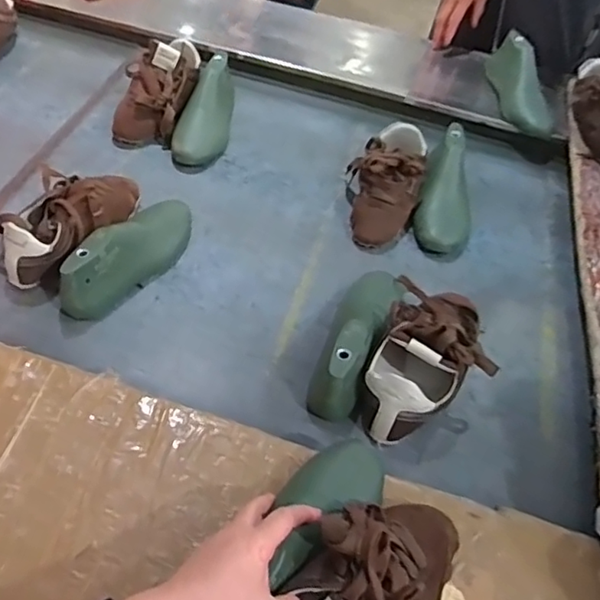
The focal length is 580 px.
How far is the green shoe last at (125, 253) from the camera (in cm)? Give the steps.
Opposite edges: (59, 303), (189, 208)
True span across the view ≈ 21.4 cm
Span in pixels = √((189 - 59)² + (303 - 208)²) = 161 px
Depth = focal length · true span / span in pixels = 580 · 21.4 / 161 = 77.1 cm
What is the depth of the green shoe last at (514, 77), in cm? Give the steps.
Opposite edges: (512, 29), (542, 138)
True span across the view ≈ 20.8 cm
Span in pixels = √((542 - 512)² + (138 - 29)²) = 113 px
Depth = focal length · true span / span in pixels = 580 · 20.8 / 113 = 106.8 cm
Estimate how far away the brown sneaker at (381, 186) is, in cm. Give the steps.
Opposite edges: (400, 121), (366, 250)
True span across the view ≈ 20.4 cm
Span in pixels = √((400 - 366)² + (250 - 121)²) = 133 px
Depth = focal length · true span / span in pixels = 580 · 20.4 / 133 = 89.0 cm
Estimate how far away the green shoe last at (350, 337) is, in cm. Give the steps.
Opposite edges: (383, 271), (318, 417)
True span across the view ≈ 19.7 cm
Span in pixels = √((383 - 318)² + (417 - 271)²) = 160 px
Depth = focal length · true span / span in pixels = 580 · 19.7 / 160 = 71.4 cm
